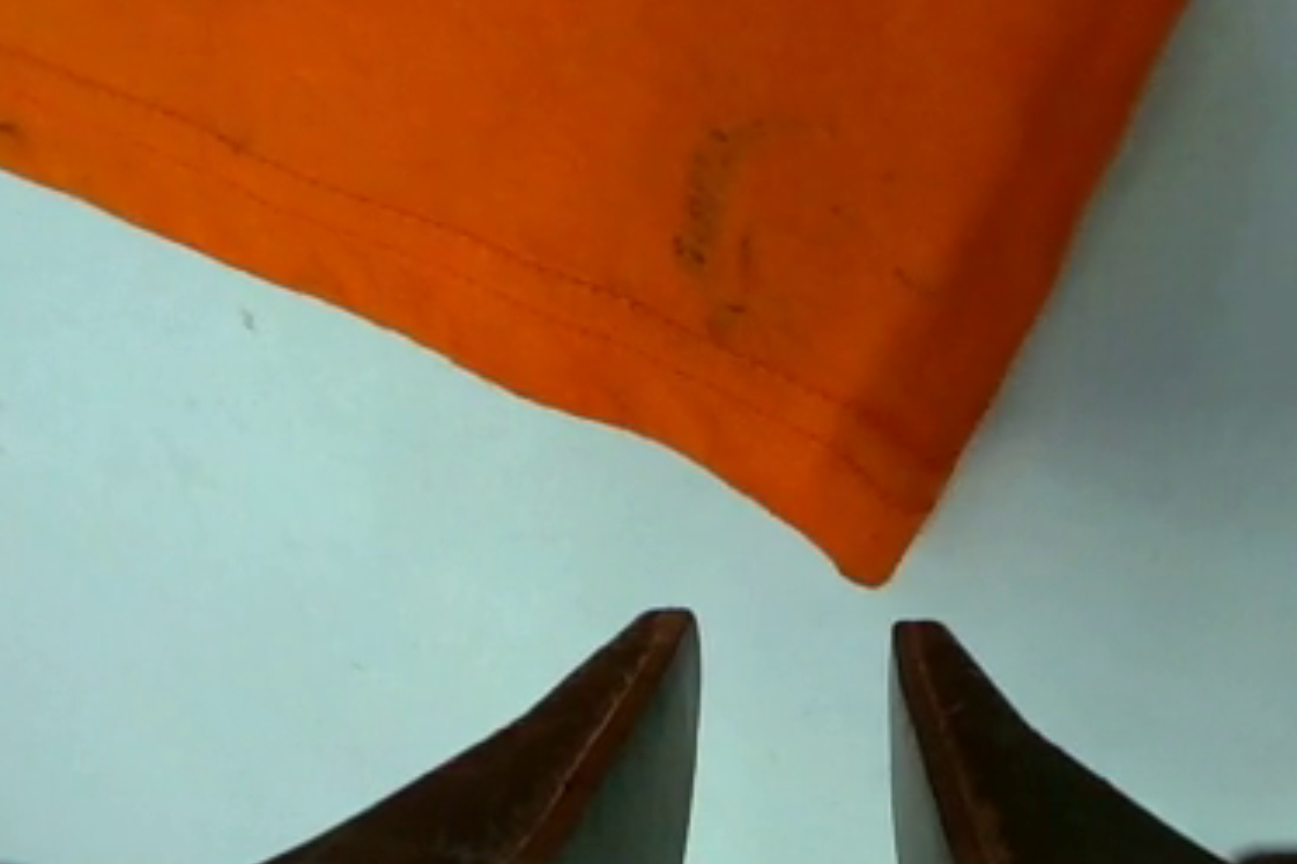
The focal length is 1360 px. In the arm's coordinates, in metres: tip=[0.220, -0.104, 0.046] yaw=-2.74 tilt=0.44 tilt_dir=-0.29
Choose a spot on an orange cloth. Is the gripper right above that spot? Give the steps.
Orange cloth: at (660, 15)
Spot straight below the gripper: (879, 495)
Offset right in the picture: about -0.024 m
Offset up in the picture: about 0.058 m
Picture right, in the arm's axes = (cos(yaw), sin(yaw)) = (cos(-2.74), sin(-2.74)) = (-0.920, -0.391)
Picture up, in the arm's axes = (-sin(yaw), cos(yaw)) = (0.391, -0.920)
Move = offset right * picture right + offset up * picture up = -0.024 * (-0.920, -0.391) + 0.058 * (0.391, -0.920) = (0.045, -0.044) m
New position = tip + move = (0.220, -0.104) + (0.045, -0.044) = (0.265, -0.148) m
Length of the move = sqrt(0.045^2 + (-0.044)^2) = 0.063 m
Lined up (within 0.02 m)? 0.063 >= 0.02, so no
